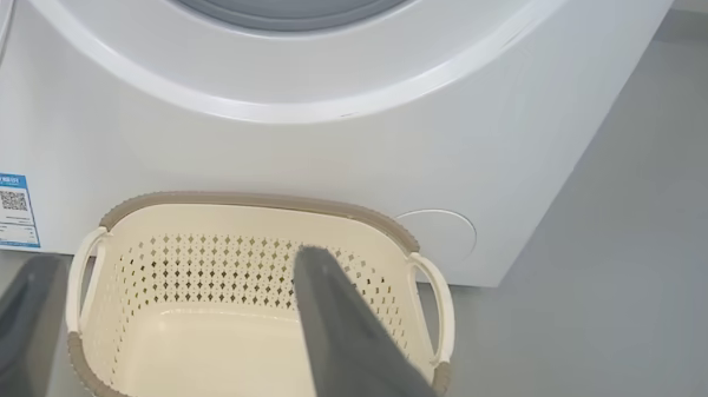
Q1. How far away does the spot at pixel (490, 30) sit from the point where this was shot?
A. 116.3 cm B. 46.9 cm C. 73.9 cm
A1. B.

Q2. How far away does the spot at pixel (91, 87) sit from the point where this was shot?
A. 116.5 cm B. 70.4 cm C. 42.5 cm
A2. C.

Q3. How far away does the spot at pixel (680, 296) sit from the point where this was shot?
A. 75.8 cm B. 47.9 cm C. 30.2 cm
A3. A.

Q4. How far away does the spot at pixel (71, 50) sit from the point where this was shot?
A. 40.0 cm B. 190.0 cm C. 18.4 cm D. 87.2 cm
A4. A.

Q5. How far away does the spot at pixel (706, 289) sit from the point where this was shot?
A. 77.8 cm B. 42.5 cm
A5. A.

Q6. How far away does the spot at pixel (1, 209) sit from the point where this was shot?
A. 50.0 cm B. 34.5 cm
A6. A.

